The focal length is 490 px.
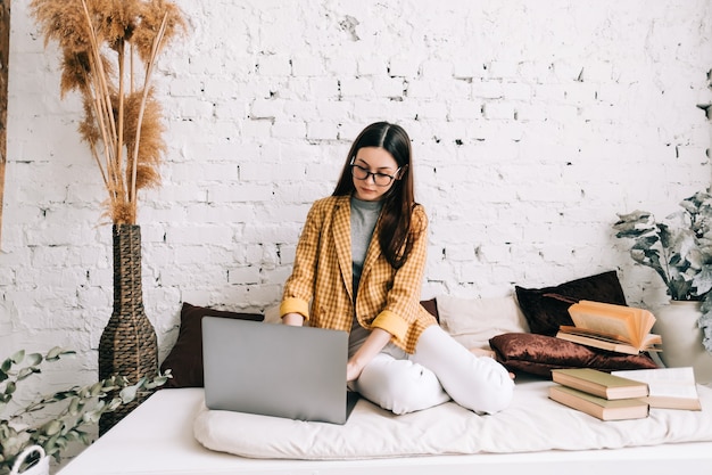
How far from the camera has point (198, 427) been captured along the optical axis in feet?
4.04

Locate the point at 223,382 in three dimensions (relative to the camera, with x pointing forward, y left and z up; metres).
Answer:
(1.27, 0.35, -0.38)

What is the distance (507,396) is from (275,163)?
1.33 metres

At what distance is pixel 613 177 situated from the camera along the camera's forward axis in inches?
88.4

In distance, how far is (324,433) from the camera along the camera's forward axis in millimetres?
1199

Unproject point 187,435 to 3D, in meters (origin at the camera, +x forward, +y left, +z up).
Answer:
(1.29, 0.45, -0.53)

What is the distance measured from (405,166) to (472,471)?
38.6 inches

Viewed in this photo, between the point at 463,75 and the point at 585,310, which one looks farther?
the point at 463,75

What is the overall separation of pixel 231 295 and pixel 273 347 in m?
0.96

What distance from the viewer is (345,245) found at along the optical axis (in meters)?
1.71

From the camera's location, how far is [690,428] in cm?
127

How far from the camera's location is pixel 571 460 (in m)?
1.18

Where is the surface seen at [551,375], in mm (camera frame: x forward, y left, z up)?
(1686, -676, -477)

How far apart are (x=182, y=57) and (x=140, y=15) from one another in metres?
0.35

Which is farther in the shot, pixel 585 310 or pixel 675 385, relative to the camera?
pixel 585 310

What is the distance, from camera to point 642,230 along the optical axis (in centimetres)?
206

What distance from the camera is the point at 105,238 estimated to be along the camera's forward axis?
206 cm

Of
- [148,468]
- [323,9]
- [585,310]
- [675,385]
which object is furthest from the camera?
[323,9]

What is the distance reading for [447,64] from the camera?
7.14 ft

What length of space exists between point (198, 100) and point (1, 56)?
783mm

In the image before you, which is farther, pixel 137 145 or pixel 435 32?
pixel 435 32

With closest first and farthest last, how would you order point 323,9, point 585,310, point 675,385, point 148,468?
point 148,468, point 675,385, point 585,310, point 323,9

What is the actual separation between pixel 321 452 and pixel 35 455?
0.67 m
